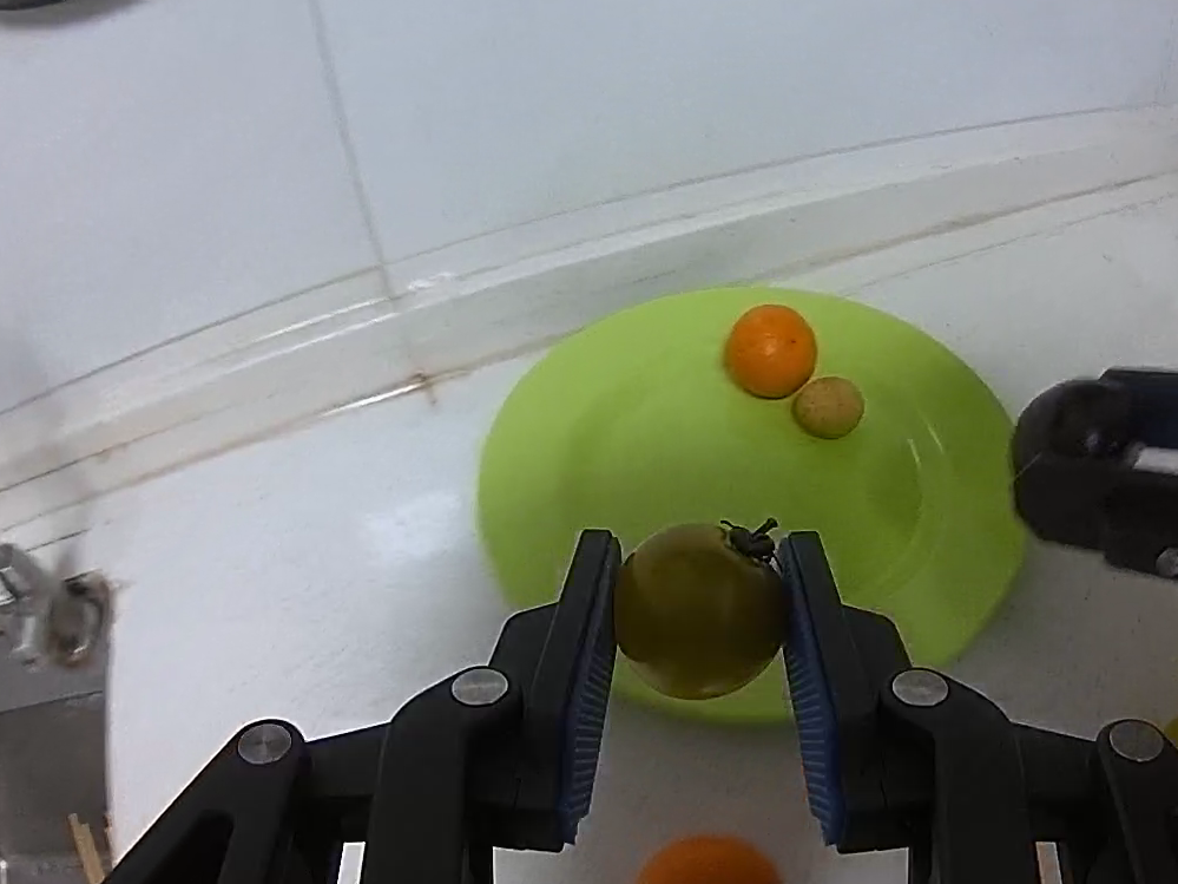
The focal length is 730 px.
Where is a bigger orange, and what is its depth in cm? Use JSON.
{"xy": [768, 347], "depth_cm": 30.1}
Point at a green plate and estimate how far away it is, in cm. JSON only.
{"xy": [631, 432], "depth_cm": 30.5}
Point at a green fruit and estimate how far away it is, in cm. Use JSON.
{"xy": [703, 591], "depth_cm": 10.1}
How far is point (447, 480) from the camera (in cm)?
29.5
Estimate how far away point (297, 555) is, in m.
0.263
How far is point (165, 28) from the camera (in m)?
0.202
